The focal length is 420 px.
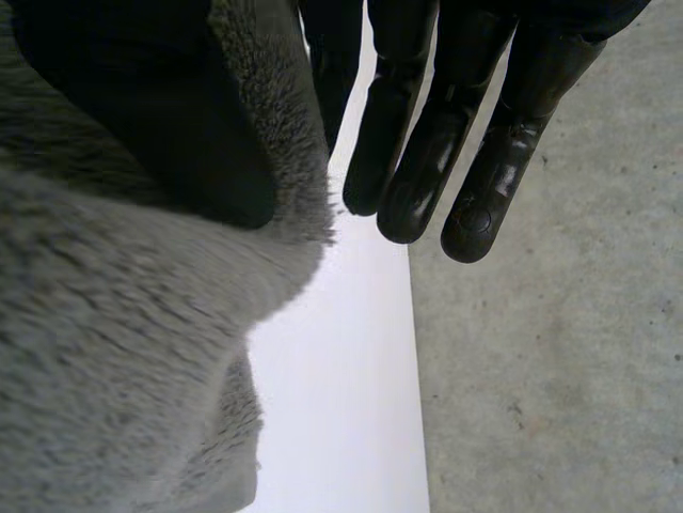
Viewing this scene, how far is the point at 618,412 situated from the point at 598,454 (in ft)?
0.164

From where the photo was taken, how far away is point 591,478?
0.435 m

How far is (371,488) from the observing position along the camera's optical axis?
1.263 feet

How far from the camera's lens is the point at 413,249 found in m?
0.530

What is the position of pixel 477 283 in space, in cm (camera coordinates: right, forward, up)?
(16.5, 49.6, -3.6)

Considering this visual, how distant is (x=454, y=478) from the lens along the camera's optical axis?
48.9 centimetres

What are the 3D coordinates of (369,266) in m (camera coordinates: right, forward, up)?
(0.033, 0.431, -0.014)

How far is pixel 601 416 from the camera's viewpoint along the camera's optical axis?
43.6cm

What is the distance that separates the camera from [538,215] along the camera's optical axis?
0.476 metres

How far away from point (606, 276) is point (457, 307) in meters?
0.160

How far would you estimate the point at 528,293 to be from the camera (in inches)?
18.63

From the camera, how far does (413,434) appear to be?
480 mm

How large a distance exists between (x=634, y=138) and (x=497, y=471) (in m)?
0.395

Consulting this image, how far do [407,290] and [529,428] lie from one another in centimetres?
20.3

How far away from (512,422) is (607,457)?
0.094 m

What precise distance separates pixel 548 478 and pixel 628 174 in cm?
33.8

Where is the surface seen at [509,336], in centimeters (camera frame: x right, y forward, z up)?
(19.6, 47.8, -9.5)

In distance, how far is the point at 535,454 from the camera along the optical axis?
45.8cm
